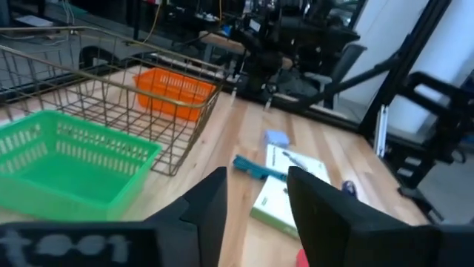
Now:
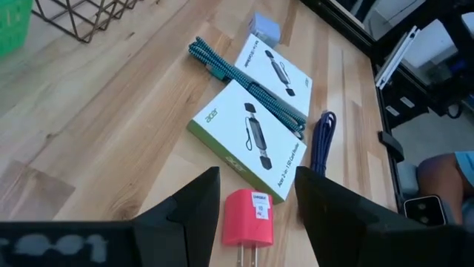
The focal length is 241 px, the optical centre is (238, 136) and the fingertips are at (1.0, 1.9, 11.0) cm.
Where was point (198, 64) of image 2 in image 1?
[241, 173]
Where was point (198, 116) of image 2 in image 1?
[256, 204]
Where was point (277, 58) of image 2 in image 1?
[292, 154]
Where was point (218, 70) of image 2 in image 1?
[256, 172]
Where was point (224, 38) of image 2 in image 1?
[251, 152]
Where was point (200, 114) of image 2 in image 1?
[257, 202]
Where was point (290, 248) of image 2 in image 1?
out of view
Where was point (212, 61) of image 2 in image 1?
[250, 168]
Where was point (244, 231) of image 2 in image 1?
out of view
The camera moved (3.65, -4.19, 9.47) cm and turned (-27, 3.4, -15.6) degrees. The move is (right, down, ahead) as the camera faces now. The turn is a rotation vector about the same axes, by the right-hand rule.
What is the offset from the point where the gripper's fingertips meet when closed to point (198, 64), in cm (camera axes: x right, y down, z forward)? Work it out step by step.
Same point in image 1: (241, 173)
Lens distortion: small
Corrected for the turn = (241, 173) rotated by (27, -3.4, 15.6) degrees = (232, 55)
Parallax in x = 232 - 198 = 34 px
Pixels from centre = 232 - 238 = -6 px
Depth = (focal length · move right - pixels from centre · move ahead) / parallax = (241 · 3.65 - (-6) · 9.47) / 34 = (879.65 - (-56.82)) / 34 = 936.47 / 34 = 27.5 cm
Right of the camera = (x - centre x) · depth / focal length = (198 - 238) · 27.5 / 241 = -4.6 cm
Down from the camera = (y - centre y) · depth / focal length = (64 - 136) · 27.5 / 241 = -8.2 cm
From the fingertips = (right, down, depth) - fingertips = (-4.6, -8.2, 27.5) - (1.0, 1.9, 11.0) = (-5.6, -10.1, 16.5) cm
Between the fingers? no
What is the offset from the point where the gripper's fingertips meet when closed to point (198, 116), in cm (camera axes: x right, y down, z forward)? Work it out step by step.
Same point in image 1: (256, 204)
Lens distortion: small
Corrected for the turn = (256, 204) rotated by (27, -3.4, 15.6) degrees = (238, 90)
Parallax in x = 238 - 198 = 40 px
Pixels from centre = 238 - 238 = 0 px
Depth = (focal length · move right - pixels from centre · move ahead) / parallax = (241 · 3.65 - 0 · 9.47) / 40 = (879.65 - 0) / 40 = 879.65 / 40 = 22.0 cm
Right of the camera = (x - centre x) · depth / focal length = (198 - 238) · 22.0 / 241 = -3.7 cm
Down from the camera = (y - centre y) · depth / focal length = (116 - 136) · 22.0 / 241 = -1.8 cm
From the fingertips = (right, down, depth) - fingertips = (-3.7, -1.8, 22.0) - (1.0, 1.9, 11.0) = (-4.7, -3.7, 11.0) cm
Between the fingers? no
